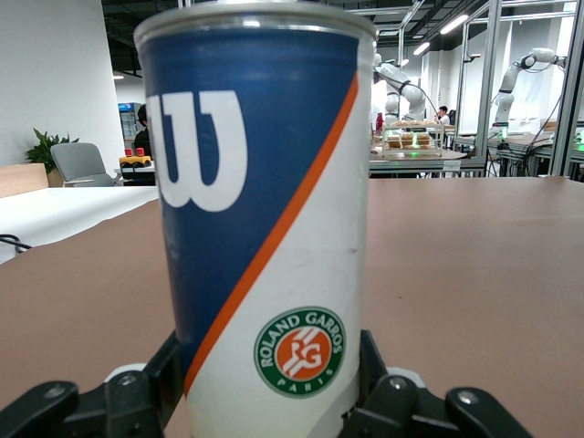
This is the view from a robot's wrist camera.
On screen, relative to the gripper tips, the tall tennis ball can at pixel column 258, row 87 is higher.
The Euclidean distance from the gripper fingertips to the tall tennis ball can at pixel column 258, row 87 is 12 centimetres.
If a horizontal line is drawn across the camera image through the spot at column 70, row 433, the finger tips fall above it.
